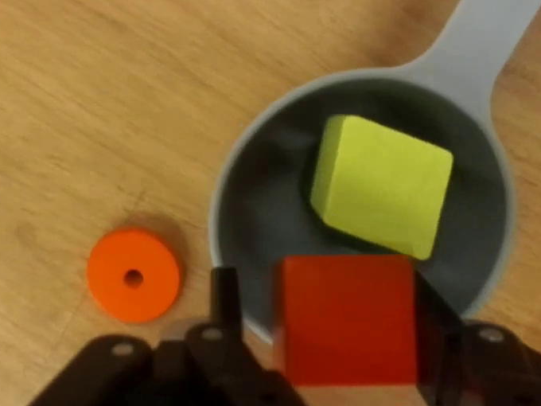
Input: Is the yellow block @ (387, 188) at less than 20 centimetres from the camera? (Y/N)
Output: Y
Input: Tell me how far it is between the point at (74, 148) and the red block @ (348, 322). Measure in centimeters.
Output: 12.4 centimetres
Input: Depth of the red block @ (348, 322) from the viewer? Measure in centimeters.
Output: 15.3 centimetres
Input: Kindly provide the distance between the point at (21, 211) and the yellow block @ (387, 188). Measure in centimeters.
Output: 14.0 centimetres
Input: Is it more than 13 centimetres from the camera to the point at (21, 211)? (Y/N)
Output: Y
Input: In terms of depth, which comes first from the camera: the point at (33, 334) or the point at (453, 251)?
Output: the point at (453, 251)
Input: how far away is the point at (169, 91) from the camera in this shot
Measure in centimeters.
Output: 21.5 centimetres
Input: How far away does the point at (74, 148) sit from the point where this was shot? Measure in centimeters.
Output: 21.6 centimetres
